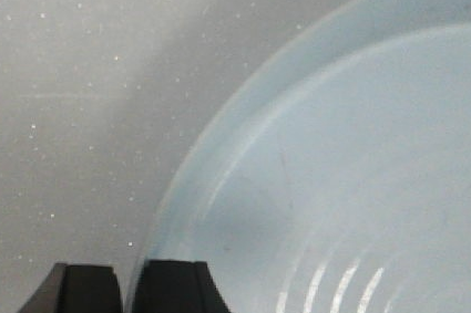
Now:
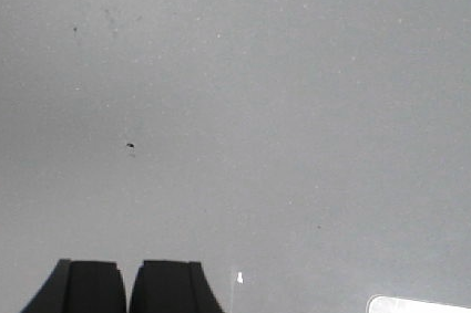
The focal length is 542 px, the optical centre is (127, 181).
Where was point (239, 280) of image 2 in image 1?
out of view
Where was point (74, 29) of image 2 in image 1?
out of view
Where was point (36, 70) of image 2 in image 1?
out of view
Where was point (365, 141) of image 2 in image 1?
out of view
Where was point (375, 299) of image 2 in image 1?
out of view
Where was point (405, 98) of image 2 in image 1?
out of view
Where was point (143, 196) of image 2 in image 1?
out of view
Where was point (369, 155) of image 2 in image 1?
out of view
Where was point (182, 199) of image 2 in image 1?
out of view
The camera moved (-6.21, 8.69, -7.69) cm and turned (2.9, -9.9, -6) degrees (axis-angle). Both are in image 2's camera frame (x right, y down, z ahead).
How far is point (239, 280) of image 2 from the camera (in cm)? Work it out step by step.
In image 1: out of view, so can't triangulate
Estimated depth ~ 21.9 cm
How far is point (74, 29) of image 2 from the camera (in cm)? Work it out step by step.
In image 1: out of view, so can't triangulate
Estimated depth ~ 22.4 cm
